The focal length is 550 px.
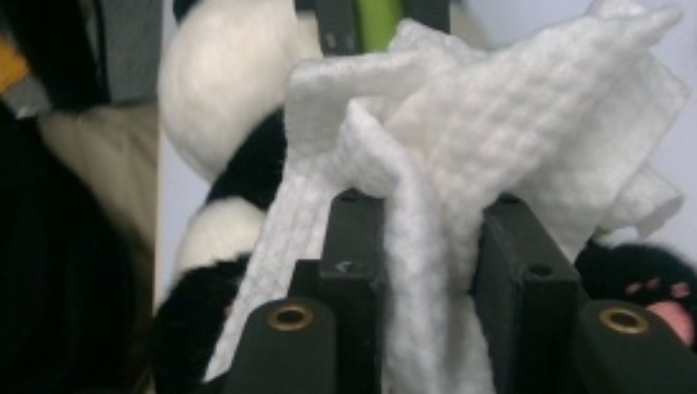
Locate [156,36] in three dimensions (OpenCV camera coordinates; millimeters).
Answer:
(-424, -355, 1230)

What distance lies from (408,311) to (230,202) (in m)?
0.090

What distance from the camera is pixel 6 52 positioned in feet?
4.075

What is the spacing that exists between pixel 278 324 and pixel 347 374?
0.58 inches

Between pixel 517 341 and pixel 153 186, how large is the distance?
36.8cm

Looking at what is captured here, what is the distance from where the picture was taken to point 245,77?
0.612 ft

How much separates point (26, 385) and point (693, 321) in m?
0.310

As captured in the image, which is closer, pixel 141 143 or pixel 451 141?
pixel 451 141

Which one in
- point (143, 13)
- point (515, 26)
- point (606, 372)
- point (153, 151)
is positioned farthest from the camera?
point (143, 13)

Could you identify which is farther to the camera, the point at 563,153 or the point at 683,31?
the point at 683,31

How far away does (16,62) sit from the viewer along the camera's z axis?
4.032ft

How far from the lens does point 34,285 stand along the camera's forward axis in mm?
313

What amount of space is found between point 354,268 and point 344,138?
0.115 feet

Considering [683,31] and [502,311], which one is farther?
[683,31]

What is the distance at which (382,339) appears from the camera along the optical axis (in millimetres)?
85

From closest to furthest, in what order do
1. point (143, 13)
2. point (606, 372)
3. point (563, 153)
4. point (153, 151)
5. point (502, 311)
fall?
point (606, 372)
point (502, 311)
point (563, 153)
point (153, 151)
point (143, 13)

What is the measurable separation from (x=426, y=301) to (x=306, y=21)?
0.122 m

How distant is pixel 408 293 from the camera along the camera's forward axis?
8.5cm

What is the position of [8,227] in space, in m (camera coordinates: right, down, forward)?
(-0.188, 0.017, 0.313)

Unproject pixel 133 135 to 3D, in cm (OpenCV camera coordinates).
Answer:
(-16.2, -4.6, 42.3)

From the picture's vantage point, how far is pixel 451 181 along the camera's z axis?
0.319ft

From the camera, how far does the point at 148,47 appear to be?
4.000 ft

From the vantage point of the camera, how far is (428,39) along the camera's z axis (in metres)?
0.112
